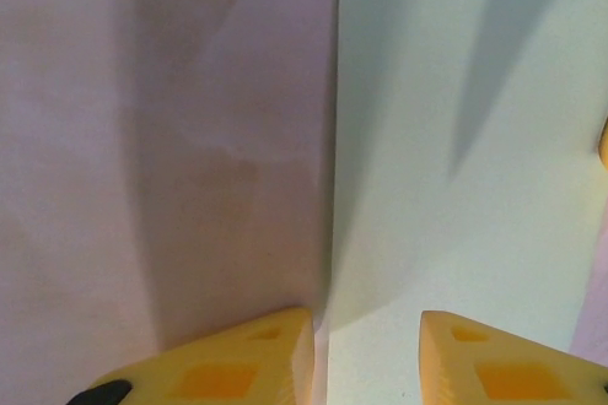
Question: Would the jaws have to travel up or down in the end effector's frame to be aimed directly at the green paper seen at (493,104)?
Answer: up

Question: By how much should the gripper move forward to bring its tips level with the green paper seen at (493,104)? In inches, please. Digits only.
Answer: 1.1

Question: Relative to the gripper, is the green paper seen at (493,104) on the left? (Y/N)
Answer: N

